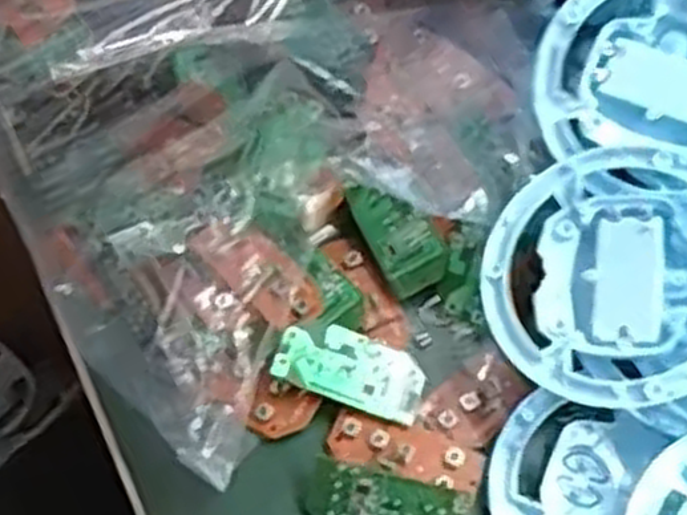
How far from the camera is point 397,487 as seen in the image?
1.367 feet

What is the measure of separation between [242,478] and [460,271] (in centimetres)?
12.8

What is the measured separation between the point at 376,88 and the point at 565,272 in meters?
0.119

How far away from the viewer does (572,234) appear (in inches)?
17.28

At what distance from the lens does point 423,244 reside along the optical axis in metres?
0.462

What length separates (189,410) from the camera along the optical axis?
1.343ft

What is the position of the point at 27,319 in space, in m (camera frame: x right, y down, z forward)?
(-0.329, 0.063, 1.095)

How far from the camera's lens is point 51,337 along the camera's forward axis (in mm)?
1113

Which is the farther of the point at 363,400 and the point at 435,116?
the point at 435,116

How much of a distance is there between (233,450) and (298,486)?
0.030 metres

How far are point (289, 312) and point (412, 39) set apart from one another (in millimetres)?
132

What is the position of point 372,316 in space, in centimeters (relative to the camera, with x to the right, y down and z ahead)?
(1.2, 2.5, 46.0)

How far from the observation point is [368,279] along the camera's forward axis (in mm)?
470

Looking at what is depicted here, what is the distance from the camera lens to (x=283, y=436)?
43.3 cm

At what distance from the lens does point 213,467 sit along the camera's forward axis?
0.411 m

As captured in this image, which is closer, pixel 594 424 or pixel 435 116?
pixel 594 424

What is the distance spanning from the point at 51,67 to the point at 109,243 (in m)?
0.071

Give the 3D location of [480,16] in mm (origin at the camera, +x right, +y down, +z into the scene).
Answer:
(60, -107, 463)

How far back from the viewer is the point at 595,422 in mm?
437

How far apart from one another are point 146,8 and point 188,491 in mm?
190

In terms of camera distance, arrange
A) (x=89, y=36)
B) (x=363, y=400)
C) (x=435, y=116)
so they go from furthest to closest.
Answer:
(x=435, y=116)
(x=363, y=400)
(x=89, y=36)

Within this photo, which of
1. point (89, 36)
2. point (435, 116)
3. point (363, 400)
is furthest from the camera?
point (435, 116)
